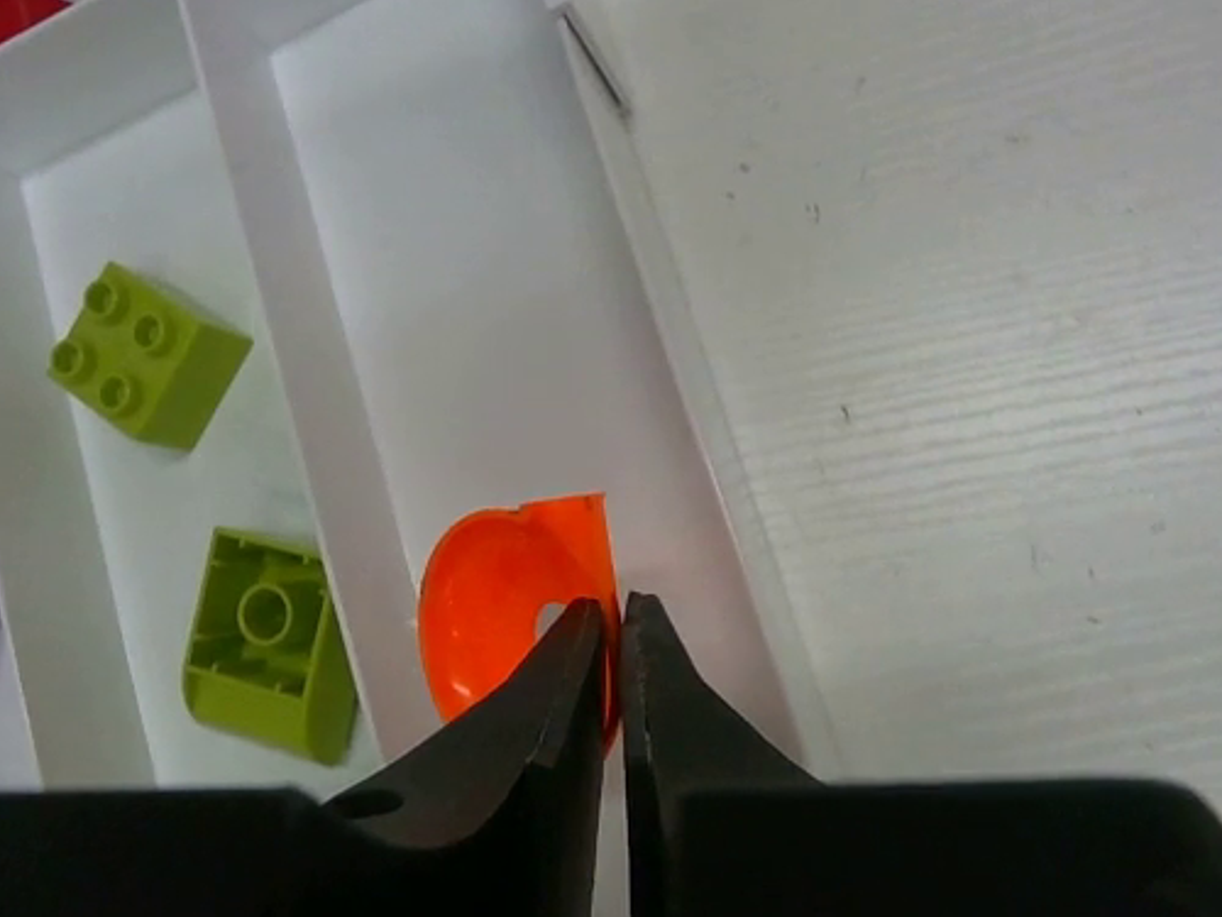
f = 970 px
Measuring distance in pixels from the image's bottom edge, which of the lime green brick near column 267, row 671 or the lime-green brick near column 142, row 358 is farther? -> The lime-green brick.
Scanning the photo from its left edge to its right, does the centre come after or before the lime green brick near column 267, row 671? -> After.
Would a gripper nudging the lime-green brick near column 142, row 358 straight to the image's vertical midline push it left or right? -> Right.
